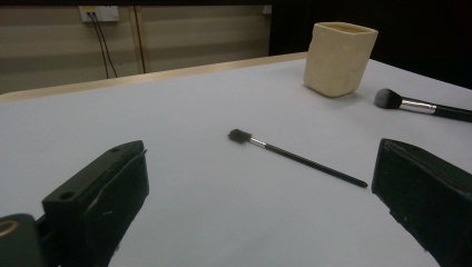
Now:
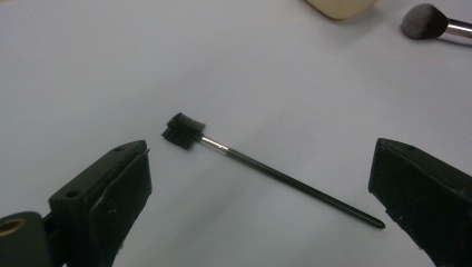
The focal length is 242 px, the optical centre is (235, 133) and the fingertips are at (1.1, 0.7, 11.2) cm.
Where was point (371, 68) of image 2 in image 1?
[355, 119]
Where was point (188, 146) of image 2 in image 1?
[242, 142]
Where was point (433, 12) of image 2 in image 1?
[390, 92]
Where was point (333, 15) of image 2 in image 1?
[327, 93]
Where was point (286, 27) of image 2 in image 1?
[299, 99]
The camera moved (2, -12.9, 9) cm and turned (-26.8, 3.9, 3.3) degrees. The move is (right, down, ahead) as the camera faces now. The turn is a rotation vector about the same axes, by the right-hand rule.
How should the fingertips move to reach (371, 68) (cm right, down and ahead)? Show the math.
Match in image 1: (355, 119)
Lens distortion: small
With the camera's turn undone = (355, 119) rotated by (26.8, -3.9, -3.3) degrees = (347, -12)
Disparity in y = -12 - 68 = -80 px
Pixels from centre = -12 - 133 = -145 px
Depth = (focal length * move down - pixels from centre * move ahead) / disparity = (242 * (-12.9) - (-145) * 9) / (-80) = (-3121.8 - (-1305)) / (-80) = -1816.8 / (-80) = 22.7 cm
Right of the camera: about 12.9 cm
Down from the camera: about -6.2 cm
From the fingertips = (right, down, depth) - fingertips = (12.9, -6.2, 22.7) - (1.1, 0.7, 11.2) = (11.8, -6.9, 11.5) cm
Would the fingertips close on that exact spot? no
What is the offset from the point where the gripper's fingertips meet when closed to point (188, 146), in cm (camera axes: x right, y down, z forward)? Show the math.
Match in image 1: (242, 142)
Lens distortion: small
With the camera's turn undone = (242, 142) rotated by (26.8, -3.9, -3.3) degrees = (222, 22)
Disparity in y = 22 - 146 = -124 px
Pixels from centre = 22 - 133 = -111 px
Depth = (focal length * move down - pixels from centre * move ahead) / disparity = (242 * (-12.9) - (-111) * 9) / (-124) = (-3121.8 - (-999)) / (-124) = -2122.8 / (-124) = 17.1 cm
Right of the camera = (x - centre x) * depth / focal length = (188 - 235) * 17.1 / 242 = -3.3 cm
Down from the camera = (y - centre y) * depth / focal length = (146 - 133) * 17.1 / 242 = 0.9 cm
From the fingertips = (right, down, depth) - fingertips = (-3.3, 0.9, 17.1) - (1.1, 0.7, 11.2) = (-4.4, 0.2, 5.9) cm
Would the fingertips close on that exact spot? no
